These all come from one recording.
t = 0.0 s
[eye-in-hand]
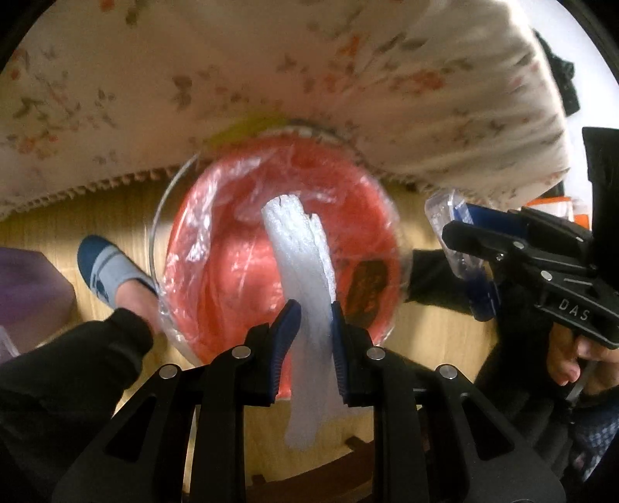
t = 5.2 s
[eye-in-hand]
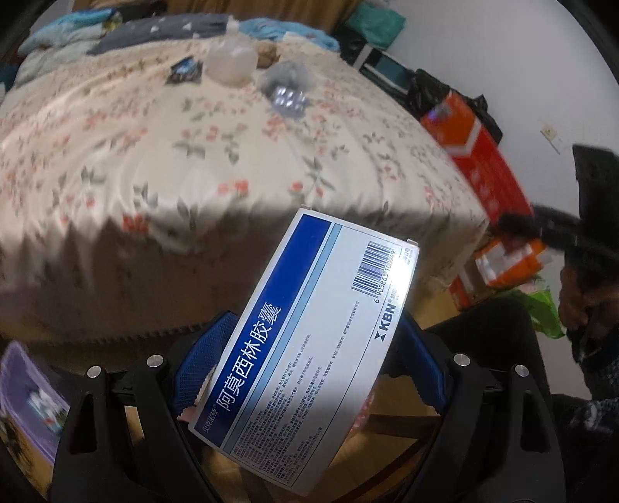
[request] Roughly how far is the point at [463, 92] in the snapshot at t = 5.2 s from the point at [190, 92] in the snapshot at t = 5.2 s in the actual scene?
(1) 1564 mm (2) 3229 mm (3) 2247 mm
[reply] (1) 1564 mm
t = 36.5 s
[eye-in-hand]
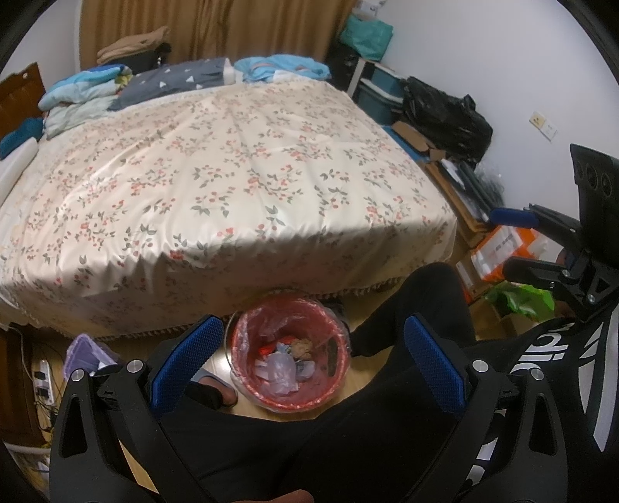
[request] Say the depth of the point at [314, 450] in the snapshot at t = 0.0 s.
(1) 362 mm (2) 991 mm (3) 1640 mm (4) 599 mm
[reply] (4) 599 mm
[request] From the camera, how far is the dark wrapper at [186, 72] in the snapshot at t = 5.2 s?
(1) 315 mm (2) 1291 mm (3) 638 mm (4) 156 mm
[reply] (1) 315 mm
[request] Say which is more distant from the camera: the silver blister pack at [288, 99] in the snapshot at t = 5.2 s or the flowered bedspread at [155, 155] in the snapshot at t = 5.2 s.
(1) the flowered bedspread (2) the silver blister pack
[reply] (2) the silver blister pack
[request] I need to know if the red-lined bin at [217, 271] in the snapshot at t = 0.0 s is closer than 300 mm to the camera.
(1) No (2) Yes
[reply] (1) No
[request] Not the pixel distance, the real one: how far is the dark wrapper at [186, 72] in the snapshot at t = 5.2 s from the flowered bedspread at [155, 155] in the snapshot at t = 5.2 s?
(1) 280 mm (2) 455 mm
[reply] (1) 280 mm
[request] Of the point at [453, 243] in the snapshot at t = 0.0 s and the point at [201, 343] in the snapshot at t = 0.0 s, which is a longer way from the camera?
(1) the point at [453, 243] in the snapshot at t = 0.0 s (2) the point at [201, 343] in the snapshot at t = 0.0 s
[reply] (2) the point at [201, 343] in the snapshot at t = 0.0 s
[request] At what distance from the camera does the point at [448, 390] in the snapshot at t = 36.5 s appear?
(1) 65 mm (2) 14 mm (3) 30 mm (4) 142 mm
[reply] (1) 65 mm
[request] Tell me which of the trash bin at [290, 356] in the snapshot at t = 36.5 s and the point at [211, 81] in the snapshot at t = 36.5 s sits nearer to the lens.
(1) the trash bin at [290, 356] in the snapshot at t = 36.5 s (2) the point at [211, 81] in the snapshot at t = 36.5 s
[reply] (1) the trash bin at [290, 356] in the snapshot at t = 36.5 s
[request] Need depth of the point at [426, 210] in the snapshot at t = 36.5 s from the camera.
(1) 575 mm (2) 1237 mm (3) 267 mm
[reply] (1) 575 mm
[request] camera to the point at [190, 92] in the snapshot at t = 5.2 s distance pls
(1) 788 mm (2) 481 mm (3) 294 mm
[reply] (3) 294 mm
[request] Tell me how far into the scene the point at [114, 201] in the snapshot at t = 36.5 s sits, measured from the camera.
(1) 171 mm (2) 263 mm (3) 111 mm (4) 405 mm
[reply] (4) 405 mm
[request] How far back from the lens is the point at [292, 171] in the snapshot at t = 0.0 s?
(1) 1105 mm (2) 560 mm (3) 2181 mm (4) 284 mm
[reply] (4) 284 mm
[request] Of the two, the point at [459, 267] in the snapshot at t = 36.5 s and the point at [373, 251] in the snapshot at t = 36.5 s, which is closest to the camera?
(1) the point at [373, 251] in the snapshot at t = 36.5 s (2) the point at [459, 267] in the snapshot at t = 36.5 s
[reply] (1) the point at [373, 251] in the snapshot at t = 36.5 s
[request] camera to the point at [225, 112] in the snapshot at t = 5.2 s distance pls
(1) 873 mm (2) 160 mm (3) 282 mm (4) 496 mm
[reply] (3) 282 mm
